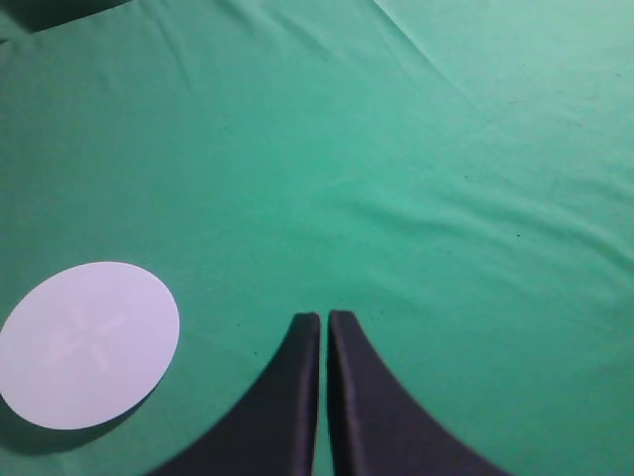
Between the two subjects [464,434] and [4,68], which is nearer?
[464,434]

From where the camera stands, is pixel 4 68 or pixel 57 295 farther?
pixel 4 68

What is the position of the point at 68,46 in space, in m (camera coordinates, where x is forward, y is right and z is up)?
(0.539, -0.272, 0.192)

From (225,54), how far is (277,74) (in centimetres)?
6.8

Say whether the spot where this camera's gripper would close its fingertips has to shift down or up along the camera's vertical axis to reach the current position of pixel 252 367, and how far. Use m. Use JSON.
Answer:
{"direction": "down", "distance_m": 0.065}

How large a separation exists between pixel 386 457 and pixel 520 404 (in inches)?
10.72

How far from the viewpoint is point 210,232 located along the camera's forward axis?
386mm

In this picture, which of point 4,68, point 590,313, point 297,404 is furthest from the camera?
point 4,68

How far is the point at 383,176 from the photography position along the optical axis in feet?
1.323

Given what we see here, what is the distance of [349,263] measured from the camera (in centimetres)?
36.1

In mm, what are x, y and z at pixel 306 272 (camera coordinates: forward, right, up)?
(359, -8, -37)

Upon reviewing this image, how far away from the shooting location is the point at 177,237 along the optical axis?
0.386 metres

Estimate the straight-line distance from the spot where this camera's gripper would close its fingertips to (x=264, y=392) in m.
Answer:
0.041

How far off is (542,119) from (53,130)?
445mm

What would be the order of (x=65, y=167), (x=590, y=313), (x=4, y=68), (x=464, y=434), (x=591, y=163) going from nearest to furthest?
(x=464, y=434), (x=590, y=313), (x=591, y=163), (x=65, y=167), (x=4, y=68)

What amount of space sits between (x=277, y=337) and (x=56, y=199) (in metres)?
0.233

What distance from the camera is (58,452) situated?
0.992ft

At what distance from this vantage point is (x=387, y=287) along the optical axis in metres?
0.348

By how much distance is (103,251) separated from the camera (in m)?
0.384

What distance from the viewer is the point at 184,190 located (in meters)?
0.412

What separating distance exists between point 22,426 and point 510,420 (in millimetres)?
304

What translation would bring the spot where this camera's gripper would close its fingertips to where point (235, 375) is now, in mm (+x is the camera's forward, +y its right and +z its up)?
(201, -56, -69)

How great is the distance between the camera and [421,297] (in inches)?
13.43

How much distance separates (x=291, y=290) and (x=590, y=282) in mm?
207

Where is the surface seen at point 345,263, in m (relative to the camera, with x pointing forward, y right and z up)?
(0.361, 0.021, -0.031)

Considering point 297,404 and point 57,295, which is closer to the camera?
point 297,404

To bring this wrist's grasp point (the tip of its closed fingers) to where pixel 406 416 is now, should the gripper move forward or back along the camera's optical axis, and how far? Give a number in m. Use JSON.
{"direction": "back", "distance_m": 0.046}
